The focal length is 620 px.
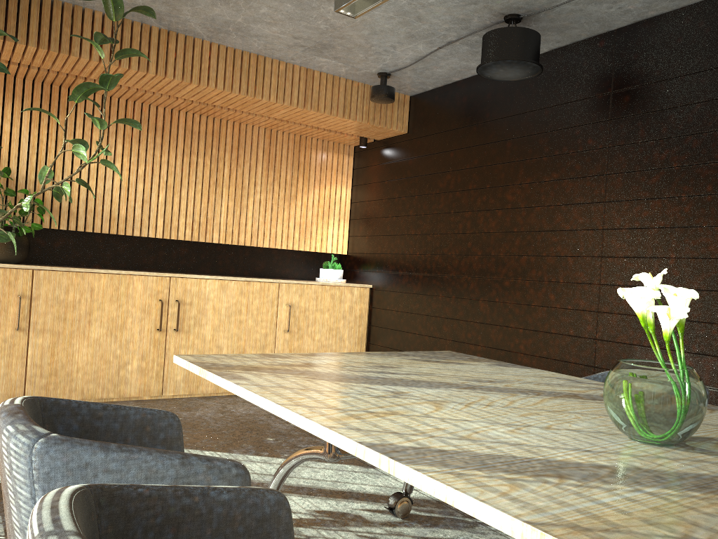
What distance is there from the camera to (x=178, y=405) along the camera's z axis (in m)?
6.06

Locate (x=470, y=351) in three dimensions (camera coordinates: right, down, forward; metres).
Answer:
(1.10, 0.81, 6.14)

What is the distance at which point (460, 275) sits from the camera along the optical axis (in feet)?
20.8

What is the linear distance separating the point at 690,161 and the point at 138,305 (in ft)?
16.3

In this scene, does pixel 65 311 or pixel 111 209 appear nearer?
pixel 65 311

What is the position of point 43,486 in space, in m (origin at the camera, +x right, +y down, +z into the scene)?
(-0.78, 0.54, 1.54)

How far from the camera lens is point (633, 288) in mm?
1970

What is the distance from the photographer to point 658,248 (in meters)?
4.58

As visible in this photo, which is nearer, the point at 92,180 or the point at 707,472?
the point at 707,472

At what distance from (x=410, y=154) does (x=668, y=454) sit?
567 cm

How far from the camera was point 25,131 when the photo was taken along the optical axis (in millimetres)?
6069

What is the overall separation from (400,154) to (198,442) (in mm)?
4040

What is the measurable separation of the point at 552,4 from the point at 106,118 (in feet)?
14.7

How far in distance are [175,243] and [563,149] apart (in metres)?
4.30

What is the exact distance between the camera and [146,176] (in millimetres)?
6714

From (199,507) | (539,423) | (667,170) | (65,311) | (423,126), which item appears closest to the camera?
(199,507)

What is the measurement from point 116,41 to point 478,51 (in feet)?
10.4

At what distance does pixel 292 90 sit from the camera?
640 cm

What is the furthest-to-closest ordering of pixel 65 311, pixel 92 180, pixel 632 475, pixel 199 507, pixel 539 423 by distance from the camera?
1. pixel 92 180
2. pixel 65 311
3. pixel 539 423
4. pixel 632 475
5. pixel 199 507

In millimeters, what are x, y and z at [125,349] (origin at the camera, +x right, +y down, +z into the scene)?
(-2278, 782, 6059)

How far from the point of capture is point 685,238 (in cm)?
441

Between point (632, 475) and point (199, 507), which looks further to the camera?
point (632, 475)

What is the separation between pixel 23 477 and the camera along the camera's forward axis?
1.55 meters
